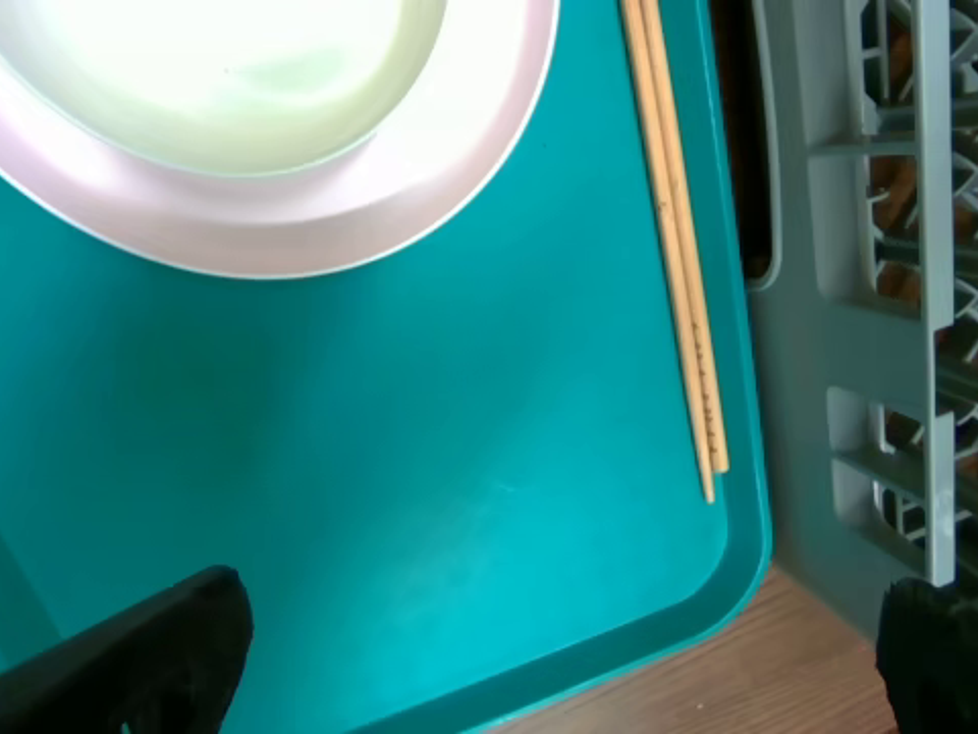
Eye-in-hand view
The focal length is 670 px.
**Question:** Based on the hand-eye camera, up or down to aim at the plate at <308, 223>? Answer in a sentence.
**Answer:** The answer is up.

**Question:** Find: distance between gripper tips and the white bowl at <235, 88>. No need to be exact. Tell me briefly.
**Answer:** 0.20m.

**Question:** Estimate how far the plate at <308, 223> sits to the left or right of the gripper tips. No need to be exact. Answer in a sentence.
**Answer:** It comes to 0.09m to the left.

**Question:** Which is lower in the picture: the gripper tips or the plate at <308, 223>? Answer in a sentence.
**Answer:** In the picture, the gripper tips appear lower than the plate at <308, 223>.

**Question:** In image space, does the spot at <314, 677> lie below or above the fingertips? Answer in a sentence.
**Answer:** The spot at <314, 677> appears below the fingertips in the 2D image.

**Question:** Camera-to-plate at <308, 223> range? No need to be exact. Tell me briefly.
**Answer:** Estimated at 0.22m.

